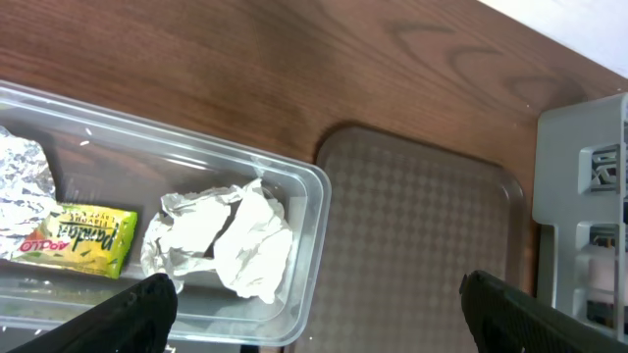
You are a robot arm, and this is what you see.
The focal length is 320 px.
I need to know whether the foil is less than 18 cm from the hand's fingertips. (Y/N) N
